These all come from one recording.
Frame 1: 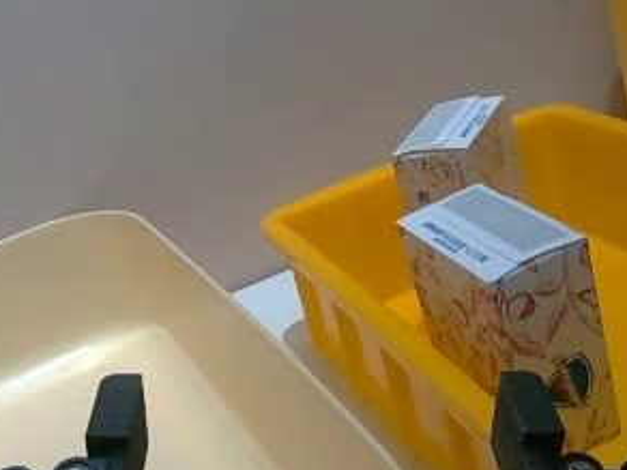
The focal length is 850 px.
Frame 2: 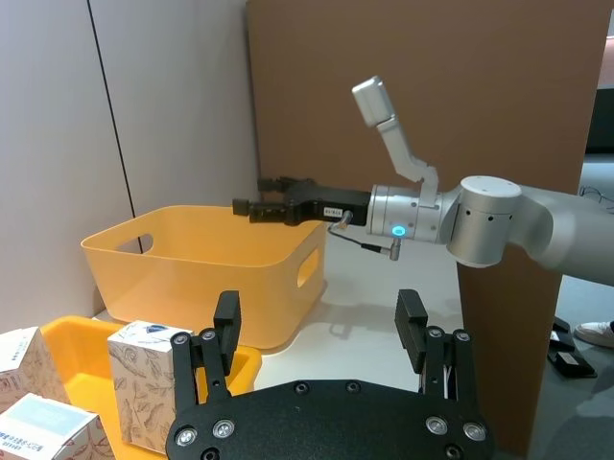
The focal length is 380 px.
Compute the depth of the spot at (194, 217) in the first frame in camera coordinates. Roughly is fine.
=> Approx. 19 inches
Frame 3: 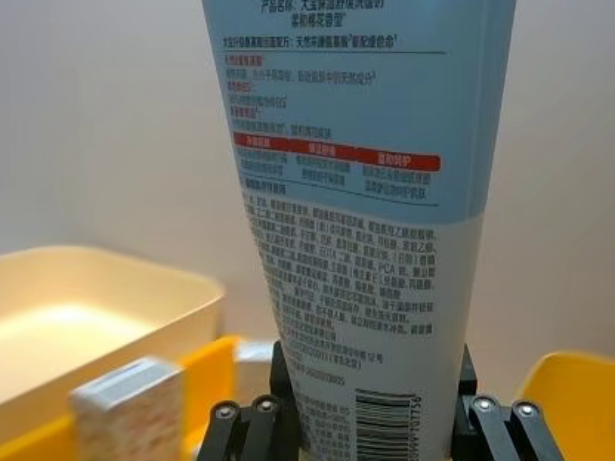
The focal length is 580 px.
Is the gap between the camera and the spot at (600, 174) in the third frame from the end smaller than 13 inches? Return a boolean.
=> False
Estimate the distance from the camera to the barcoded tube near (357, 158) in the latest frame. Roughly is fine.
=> Approx. 5 inches
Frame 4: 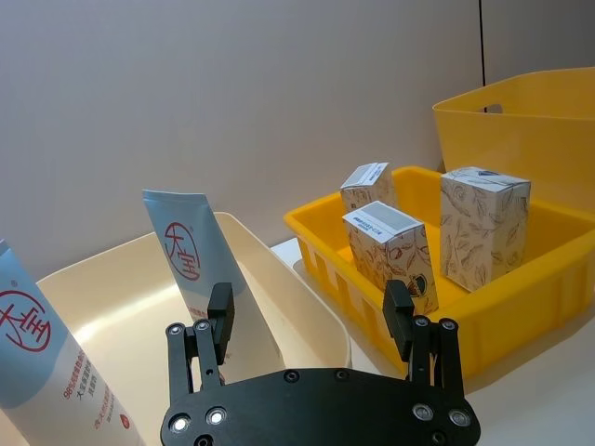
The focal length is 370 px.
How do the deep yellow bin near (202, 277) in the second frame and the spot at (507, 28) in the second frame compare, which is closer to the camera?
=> The deep yellow bin near (202, 277) in the second frame
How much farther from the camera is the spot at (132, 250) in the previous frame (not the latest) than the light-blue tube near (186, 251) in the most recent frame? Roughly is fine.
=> 18 inches
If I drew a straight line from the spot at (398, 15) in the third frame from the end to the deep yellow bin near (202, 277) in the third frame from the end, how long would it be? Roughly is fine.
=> Approx. 26 inches
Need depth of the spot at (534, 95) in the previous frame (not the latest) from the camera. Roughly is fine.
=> Approx. 17 inches
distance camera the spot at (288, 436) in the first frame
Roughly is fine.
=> Approx. 12 inches
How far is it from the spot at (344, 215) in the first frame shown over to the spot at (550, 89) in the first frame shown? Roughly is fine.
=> Approx. 8 inches
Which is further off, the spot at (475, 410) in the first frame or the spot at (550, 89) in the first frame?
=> The spot at (550, 89) in the first frame
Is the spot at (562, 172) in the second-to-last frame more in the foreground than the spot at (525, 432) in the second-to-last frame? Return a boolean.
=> False
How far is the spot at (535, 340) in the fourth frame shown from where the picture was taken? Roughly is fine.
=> Approx. 10 inches
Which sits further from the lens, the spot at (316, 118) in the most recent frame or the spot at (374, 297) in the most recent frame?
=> The spot at (316, 118) in the most recent frame
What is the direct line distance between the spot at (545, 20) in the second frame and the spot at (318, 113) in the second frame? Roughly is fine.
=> Approx. 19 inches
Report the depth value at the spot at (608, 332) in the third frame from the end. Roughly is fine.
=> Approx. 58 inches
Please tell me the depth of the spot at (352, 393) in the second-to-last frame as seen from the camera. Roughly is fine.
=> Approx. 5 inches
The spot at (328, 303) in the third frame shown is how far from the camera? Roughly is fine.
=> Approx. 5 inches
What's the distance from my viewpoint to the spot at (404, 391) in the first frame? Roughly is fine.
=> Approx. 12 inches
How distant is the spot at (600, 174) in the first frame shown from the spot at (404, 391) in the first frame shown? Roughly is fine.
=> Approx. 7 inches
